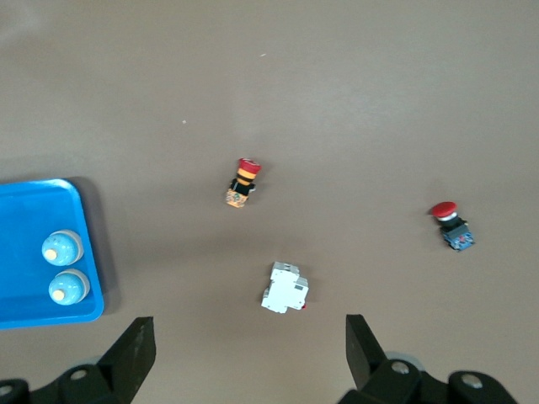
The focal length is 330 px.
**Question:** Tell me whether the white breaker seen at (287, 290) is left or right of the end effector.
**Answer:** right

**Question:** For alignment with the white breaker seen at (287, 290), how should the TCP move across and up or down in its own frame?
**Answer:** Right by 0.042 m and down by 0.133 m

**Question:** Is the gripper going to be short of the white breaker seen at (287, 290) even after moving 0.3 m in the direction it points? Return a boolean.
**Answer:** True

